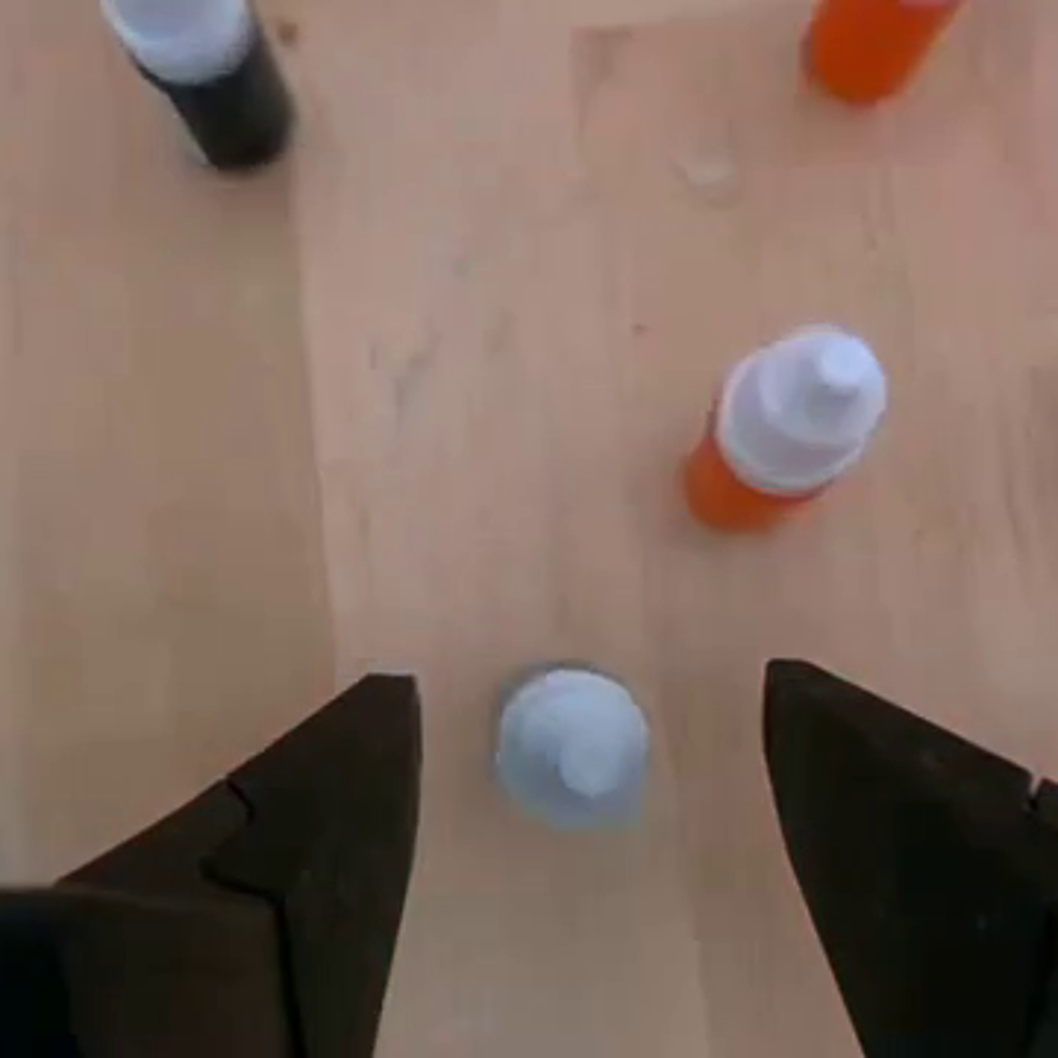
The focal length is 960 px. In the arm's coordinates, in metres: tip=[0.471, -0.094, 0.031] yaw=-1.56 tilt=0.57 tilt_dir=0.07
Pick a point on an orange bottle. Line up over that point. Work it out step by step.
Orange bottle: at (797, 412)
Spot straight below the gripper: (586, 703)
Offset right in the image ≈ 0.020 m
Offset up in the image ≈ 0.030 m
Image right, in the arm's axes = (cos(yaw), sin(yaw)) = (cos(-1.56), sin(-1.56)) = (0.011, -1.000)
Image up, in the arm's axes = (-sin(yaw), cos(yaw)) = (1.000, 0.011)
Move = offset right · image right + offset up · image up = 0.020 · (0.011, -1.000) + 0.030 · (1.000, 0.011) = (0.030, -0.020) m
New position = tip + move = (0.471, -0.094) + (0.030, -0.020) = (0.501, -0.114) m
Distance to move = √(0.030² + (-0.020)²) = 0.036 m
Already lined up (within 0.02 m)? 0.036 ≥ 0.02, so no
